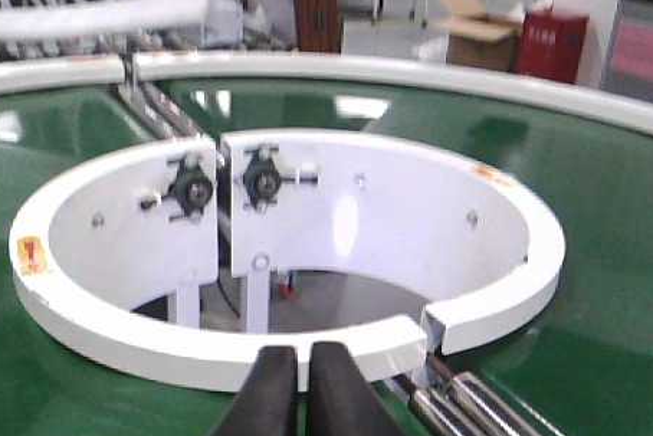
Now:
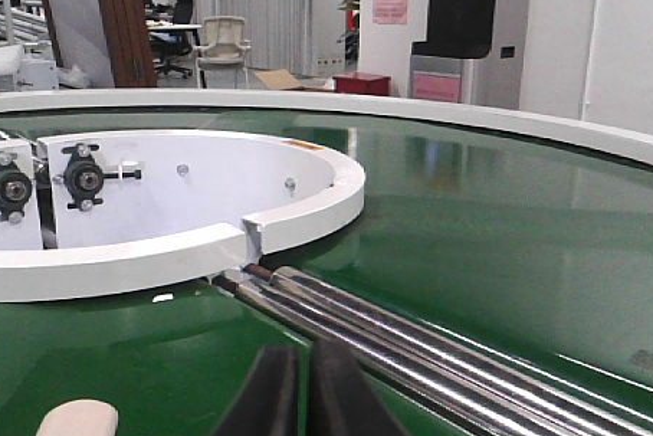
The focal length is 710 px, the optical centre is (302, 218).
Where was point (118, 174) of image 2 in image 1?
[295, 179]
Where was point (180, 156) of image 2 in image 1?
[358, 165]
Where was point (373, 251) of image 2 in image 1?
[565, 355]
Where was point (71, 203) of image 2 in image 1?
[247, 203]
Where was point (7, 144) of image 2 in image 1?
[195, 144]
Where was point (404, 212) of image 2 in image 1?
[603, 293]
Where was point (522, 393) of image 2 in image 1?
out of view
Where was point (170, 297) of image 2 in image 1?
hidden
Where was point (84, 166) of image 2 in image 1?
[263, 170]
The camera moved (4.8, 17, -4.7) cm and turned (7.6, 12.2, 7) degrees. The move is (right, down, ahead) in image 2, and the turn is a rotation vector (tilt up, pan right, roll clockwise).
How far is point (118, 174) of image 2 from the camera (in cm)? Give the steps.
Same point in image 1: (295, 179)
Lens distortion: small
With the camera's turn undone = (295, 179) rotated by (-7.6, -12.2, -7) degrees = (142, 284)
Disparity in y = 284 - 174 = 110 px
Pixels from centre = 284 - 218 = 66 px
Depth = (focal length * move down - pixels from centre * move ahead) / disparity = (710 * 17 - 66 * (-4.7)) / 110 = (12070 - (-310.2)) / 110 = 12380.2 / 110 = 112.5 cm
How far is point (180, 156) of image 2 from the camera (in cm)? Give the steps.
Same point in image 1: (358, 165)
Lens distortion: small
With the camera's turn undone = (358, 165) rotated by (-7.6, -12.2, -7) degrees = (205, 262)
Disparity in y = 262 - 156 = 106 px
Pixels from centre = 262 - 218 = 44 px
Depth = (focal length * move down - pixels from centre * move ahead) / disparity = (710 * 17 - 44 * (-4.7)) / 106 = (12070 - (-206.8)) / 106 = 12276.8 / 106 = 115.8 cm
